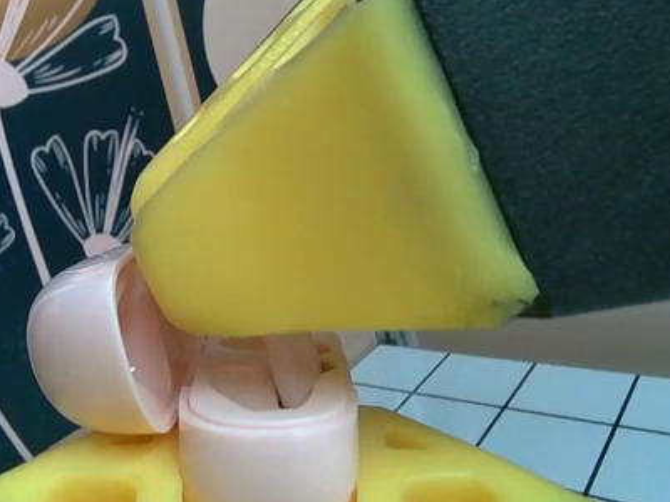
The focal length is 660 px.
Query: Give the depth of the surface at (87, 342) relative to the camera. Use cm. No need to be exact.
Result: 7 centimeters
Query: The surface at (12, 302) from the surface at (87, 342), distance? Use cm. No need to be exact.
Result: 49 centimeters
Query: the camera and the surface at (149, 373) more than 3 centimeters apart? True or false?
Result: true
